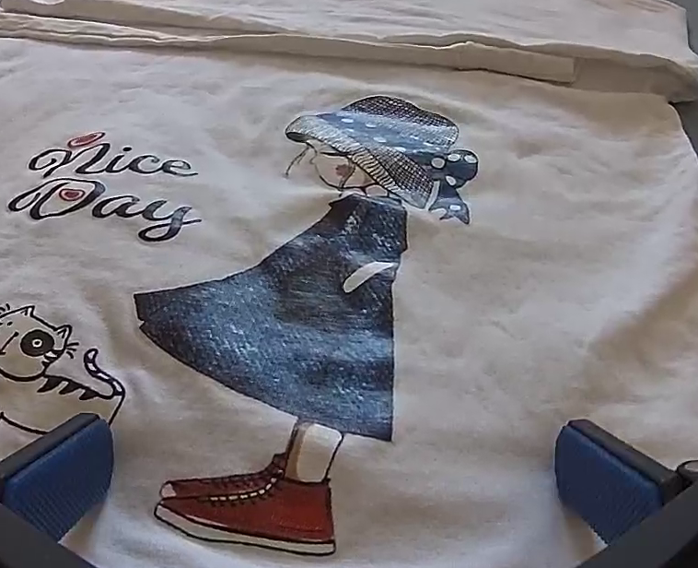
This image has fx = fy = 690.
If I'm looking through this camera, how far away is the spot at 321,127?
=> It's 25.1 cm away.
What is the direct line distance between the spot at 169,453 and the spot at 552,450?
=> roughly 8.8 cm
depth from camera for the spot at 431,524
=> Looks like 13.9 cm.
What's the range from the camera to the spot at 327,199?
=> Maybe 21.9 cm.
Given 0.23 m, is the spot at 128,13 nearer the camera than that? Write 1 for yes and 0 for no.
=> 0
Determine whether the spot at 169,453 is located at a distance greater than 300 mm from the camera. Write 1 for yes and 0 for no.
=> 0
